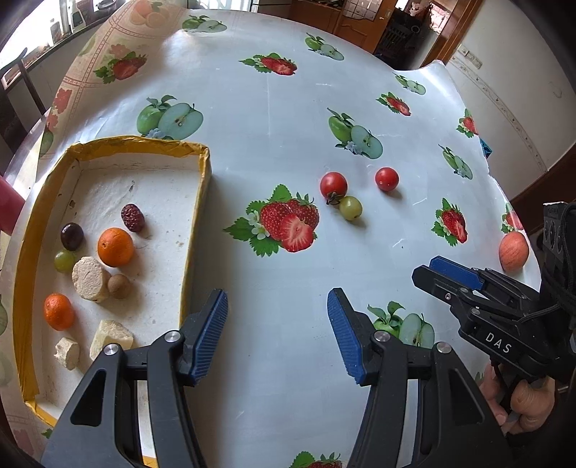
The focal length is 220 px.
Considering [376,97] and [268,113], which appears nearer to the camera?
[268,113]

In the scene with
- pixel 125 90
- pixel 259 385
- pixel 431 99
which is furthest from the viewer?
pixel 431 99

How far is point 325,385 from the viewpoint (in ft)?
0.510

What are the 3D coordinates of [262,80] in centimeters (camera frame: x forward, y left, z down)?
(25.9, 2.0, -22.2)

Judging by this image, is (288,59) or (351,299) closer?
(351,299)

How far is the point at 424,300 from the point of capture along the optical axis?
0.201 m

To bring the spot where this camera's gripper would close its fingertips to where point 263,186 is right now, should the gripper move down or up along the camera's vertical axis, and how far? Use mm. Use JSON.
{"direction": "up", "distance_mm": 87}

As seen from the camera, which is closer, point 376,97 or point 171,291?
point 171,291

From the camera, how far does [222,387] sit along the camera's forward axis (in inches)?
5.72

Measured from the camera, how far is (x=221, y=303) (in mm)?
107

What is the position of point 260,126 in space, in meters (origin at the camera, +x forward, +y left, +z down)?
(0.243, 0.019, -0.132)

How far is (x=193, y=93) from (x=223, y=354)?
30.4 cm

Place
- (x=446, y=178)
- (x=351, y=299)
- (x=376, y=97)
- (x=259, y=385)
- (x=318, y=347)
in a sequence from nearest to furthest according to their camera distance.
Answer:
(x=259, y=385), (x=318, y=347), (x=351, y=299), (x=446, y=178), (x=376, y=97)

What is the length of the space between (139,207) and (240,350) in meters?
0.166

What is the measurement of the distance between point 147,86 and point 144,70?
2.01 inches

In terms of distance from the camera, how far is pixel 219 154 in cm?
22.7

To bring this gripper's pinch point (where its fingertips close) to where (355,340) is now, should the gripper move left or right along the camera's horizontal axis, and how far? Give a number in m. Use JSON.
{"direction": "right", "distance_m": 0.030}

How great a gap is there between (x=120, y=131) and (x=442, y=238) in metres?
0.450

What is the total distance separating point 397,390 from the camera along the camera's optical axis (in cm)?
4.7

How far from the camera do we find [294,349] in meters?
0.168

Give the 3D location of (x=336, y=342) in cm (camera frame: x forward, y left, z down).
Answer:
(17.4, -5.3, 9.4)

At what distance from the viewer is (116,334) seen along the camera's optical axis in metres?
0.124

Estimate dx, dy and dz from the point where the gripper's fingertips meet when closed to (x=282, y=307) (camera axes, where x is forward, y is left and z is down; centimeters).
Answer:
(5.2, -0.6, 2.6)

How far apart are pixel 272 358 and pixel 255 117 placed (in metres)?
0.261

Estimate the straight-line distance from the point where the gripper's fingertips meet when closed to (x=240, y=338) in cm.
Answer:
6.7

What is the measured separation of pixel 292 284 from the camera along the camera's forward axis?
7.58 inches

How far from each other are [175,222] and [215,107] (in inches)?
6.17
